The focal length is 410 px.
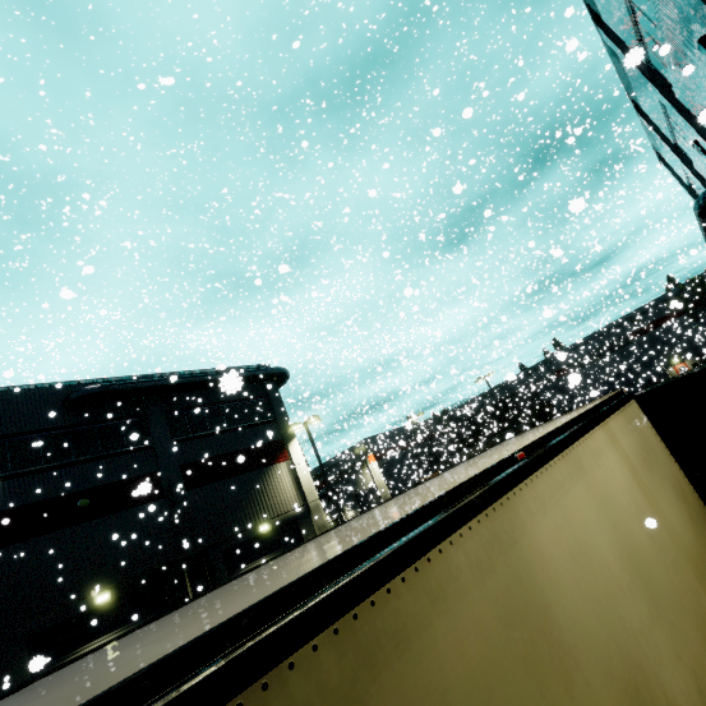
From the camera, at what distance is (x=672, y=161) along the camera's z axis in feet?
76.0

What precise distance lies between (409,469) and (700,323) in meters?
42.4

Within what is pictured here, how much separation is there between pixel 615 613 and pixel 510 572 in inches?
52.3

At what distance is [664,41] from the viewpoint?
9868 millimetres

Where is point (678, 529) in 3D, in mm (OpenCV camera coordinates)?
(4067, 2199, 5038)

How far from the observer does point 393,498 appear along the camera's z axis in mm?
5954

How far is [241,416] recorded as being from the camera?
26775 millimetres

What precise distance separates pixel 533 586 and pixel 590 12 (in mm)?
18016

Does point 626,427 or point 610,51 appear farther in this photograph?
point 610,51

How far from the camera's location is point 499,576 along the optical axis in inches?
102

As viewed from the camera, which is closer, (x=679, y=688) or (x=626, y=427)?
(x=679, y=688)

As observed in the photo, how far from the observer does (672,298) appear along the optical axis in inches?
2013

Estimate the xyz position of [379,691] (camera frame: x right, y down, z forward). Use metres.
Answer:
(0.12, 1.45, 1.77)

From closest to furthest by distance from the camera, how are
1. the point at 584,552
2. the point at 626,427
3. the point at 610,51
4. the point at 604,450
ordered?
the point at 584,552 → the point at 604,450 → the point at 626,427 → the point at 610,51

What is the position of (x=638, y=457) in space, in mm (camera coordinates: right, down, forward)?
(3890, 1423, 5483)

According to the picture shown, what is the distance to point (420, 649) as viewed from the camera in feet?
6.53

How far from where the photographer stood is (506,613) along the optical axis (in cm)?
246

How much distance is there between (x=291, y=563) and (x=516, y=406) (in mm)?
59875

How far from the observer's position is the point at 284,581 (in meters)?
2.16

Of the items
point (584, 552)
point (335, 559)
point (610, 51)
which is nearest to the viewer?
point (335, 559)

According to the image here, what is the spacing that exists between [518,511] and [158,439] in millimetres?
22988

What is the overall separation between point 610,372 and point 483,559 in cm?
6456
